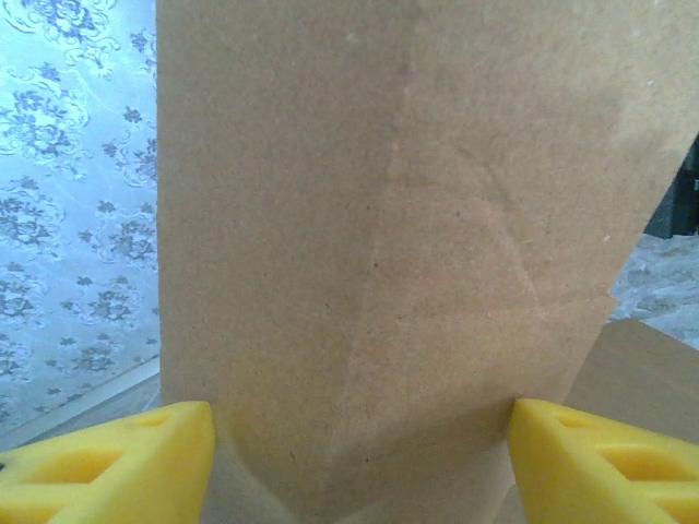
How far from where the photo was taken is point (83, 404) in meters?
0.492

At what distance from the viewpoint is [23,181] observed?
1.039 feet

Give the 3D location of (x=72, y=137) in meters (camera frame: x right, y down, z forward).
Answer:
(-0.208, -0.093, 0.312)

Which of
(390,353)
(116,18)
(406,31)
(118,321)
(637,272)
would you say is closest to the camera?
(406,31)

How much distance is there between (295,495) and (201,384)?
0.108 ft

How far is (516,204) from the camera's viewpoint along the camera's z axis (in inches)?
2.48

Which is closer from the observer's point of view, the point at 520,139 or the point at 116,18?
the point at 520,139

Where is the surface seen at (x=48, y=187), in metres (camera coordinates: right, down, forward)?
(-0.237, -0.058, 0.328)

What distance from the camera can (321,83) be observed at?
0.171ft

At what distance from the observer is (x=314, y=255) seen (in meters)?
0.061

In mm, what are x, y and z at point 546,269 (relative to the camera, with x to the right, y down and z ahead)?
(33, 1, 74)

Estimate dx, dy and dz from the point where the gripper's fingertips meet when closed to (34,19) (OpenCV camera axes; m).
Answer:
(-0.196, -0.183, 0.165)

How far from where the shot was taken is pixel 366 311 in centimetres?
5.9

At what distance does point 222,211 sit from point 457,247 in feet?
0.131

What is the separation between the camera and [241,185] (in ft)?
0.223

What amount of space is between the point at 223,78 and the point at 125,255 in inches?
15.54

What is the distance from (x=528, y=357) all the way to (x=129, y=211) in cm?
37.8

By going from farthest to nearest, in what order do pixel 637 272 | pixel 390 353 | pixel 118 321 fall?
pixel 637 272 > pixel 118 321 > pixel 390 353

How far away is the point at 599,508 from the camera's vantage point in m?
0.061

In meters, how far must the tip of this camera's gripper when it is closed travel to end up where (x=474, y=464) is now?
0.028

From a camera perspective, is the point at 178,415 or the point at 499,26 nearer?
the point at 499,26

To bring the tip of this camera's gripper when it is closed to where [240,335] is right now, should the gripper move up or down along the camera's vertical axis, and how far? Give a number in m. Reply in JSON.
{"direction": "up", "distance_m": 0.021}

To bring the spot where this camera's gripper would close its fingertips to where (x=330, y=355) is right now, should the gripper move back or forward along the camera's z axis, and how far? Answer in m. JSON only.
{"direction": "back", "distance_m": 0.029}

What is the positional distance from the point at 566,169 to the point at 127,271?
0.436 metres

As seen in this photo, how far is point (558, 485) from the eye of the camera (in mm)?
72

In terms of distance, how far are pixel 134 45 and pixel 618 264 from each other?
328 mm
